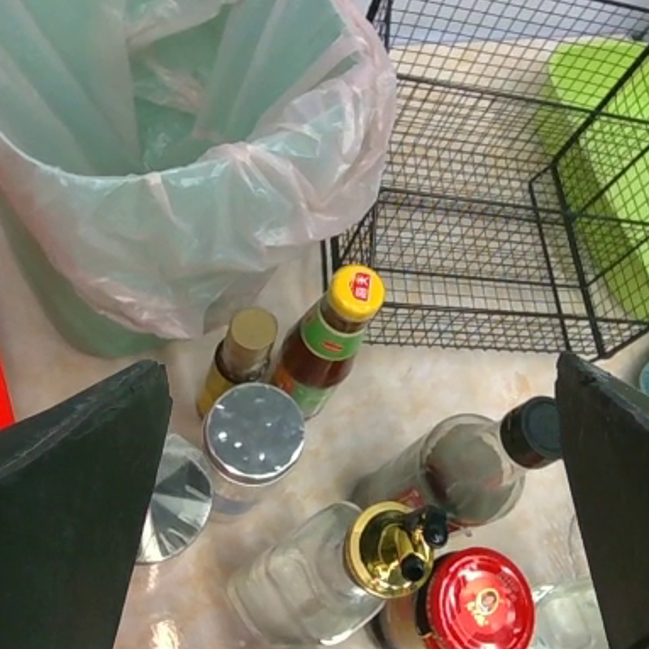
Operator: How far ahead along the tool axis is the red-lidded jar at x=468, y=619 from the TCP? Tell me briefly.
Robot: Looks like 16 mm.
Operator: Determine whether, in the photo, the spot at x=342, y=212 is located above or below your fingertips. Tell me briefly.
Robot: The spot at x=342, y=212 appears above the fingertips in the photo.
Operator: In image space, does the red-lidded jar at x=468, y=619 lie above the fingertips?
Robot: No.
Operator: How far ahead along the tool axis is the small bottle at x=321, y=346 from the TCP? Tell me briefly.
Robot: Looks like 164 mm.
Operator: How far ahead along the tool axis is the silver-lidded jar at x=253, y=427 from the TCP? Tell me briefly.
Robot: Looks like 100 mm.
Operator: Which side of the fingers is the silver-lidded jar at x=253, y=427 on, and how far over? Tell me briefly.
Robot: 60 mm to the left.
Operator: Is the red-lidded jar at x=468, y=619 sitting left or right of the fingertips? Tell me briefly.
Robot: My answer: right.
